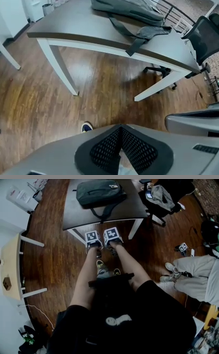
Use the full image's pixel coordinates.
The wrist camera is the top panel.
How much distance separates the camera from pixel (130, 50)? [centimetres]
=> 23.1 centimetres
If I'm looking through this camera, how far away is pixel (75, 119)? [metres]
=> 0.791 metres
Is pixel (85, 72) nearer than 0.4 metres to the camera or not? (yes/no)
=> no
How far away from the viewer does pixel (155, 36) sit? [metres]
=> 0.291 metres
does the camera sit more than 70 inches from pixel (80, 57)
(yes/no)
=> no
